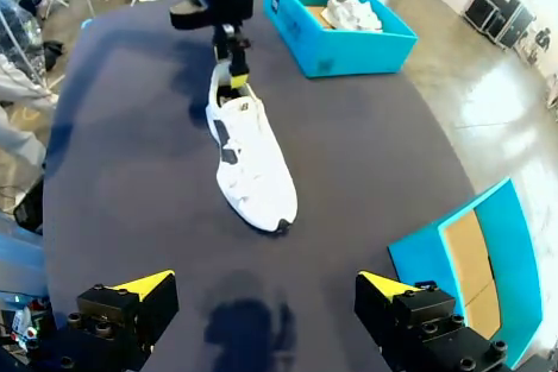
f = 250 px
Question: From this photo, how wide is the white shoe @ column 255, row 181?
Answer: 9.1 cm

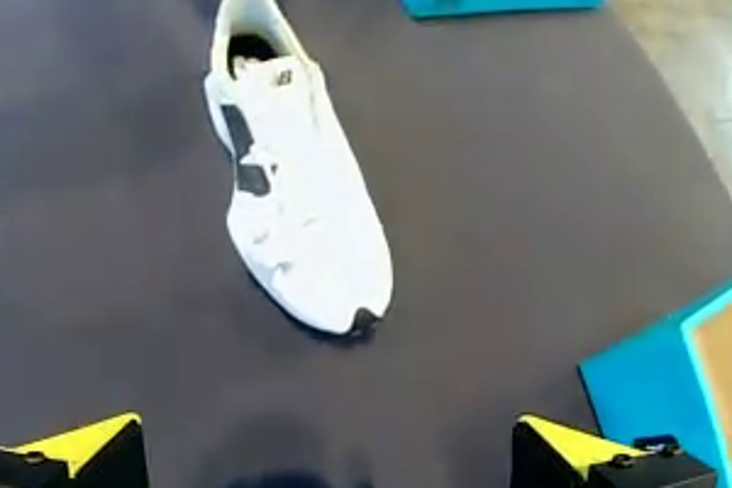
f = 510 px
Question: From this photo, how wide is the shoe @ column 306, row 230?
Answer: 9.3 cm

